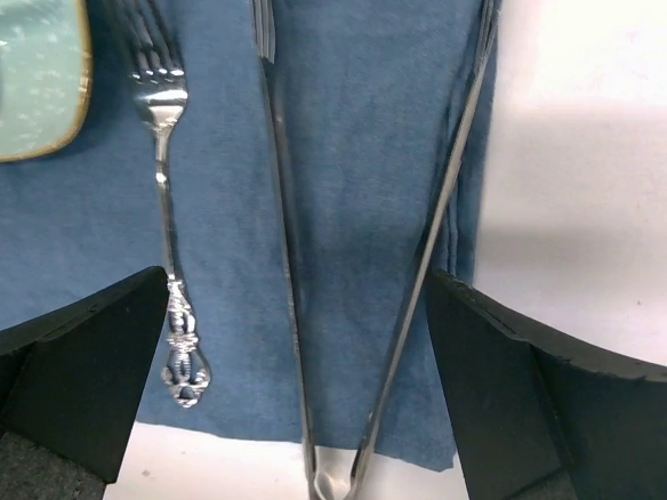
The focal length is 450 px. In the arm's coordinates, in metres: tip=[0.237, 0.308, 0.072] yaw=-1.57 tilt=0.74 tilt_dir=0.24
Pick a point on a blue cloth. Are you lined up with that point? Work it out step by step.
Blue cloth: at (35, 234)
Going straight down, the gripper lands at: (324, 248)
Error right in the image ≈ -0.144 m
Error up in the image ≈ 0.002 m
Image right, in the arm's axes = (cos(yaw), sin(yaw)) = (cos(-1.57), sin(-1.57)) = (0.001, -1.000)
Image up, in the arm's axes = (-sin(yaw), cos(yaw)) = (1.000, 0.001)
Move = error right × image right + error up × image up = -0.144 × (0.001, -1.000) + 0.002 × (1.000, 0.001) = (0.002, 0.144) m
New position = tip + move = (0.237, 0.308) + (0.002, 0.144) = (0.239, 0.452) m
Distance to move = √(0.002² + 0.144²) = 0.144 m
Lined up (within 0.02 m)? 0.144 ≥ 0.02, so no
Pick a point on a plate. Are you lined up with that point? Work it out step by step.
Plate: at (13, 46)
Going straight down, the gripper lands at: (324, 248)
Error right in the image ≈ -0.143 m
Error up in the image ≈ 0.091 m
Image right, in the arm's axes = (cos(yaw), sin(yaw)) = (cos(-1.57), sin(-1.57)) = (0.001, -1.000)
Image up, in the arm's axes = (-sin(yaw), cos(yaw)) = (1.000, 0.001)
Move = error right × image right + error up × image up = -0.143 × (0.001, -1.000) + 0.091 × (1.000, 0.001) = (0.091, 0.143) m
New position = tip + move = (0.237, 0.308) + (0.091, 0.143) = (0.328, 0.451) m
Distance to move = √(0.091² + 0.143²) = 0.169 m
Lined up (within 0.02 m)? 0.169 ≥ 0.02, so no
